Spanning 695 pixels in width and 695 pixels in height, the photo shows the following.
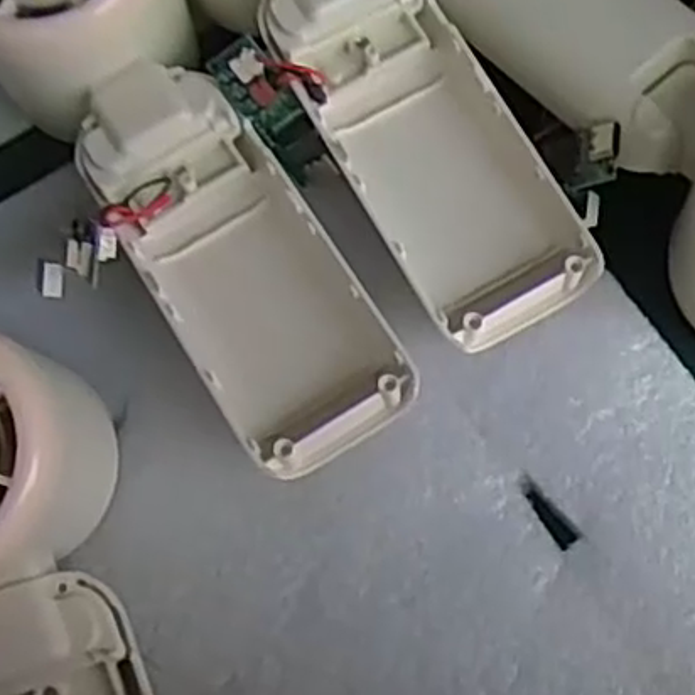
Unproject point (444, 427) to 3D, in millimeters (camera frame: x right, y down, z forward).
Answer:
(24, 20, 253)

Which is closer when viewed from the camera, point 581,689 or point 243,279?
point 581,689

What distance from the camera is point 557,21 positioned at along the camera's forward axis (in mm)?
260

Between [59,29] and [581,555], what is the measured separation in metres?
0.180

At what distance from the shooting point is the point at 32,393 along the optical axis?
213 millimetres

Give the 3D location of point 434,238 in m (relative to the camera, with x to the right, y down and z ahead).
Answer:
(0.022, -0.028, 0.265)

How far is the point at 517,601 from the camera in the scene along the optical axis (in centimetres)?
23.9

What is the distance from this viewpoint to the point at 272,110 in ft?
0.868

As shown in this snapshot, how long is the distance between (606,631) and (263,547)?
8.4cm

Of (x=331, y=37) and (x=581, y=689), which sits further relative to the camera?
(x=331, y=37)

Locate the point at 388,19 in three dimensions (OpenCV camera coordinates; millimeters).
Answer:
(11, -83, 266)

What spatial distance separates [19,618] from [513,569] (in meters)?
0.112

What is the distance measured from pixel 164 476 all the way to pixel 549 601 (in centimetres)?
9.9

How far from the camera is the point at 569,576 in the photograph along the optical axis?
0.790 ft

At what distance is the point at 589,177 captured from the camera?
0.829 ft

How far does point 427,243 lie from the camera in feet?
0.866

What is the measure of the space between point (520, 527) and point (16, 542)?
114mm

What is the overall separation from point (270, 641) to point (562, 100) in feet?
0.495

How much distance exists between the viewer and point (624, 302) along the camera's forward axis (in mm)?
258

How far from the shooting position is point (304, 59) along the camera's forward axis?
10.36 inches
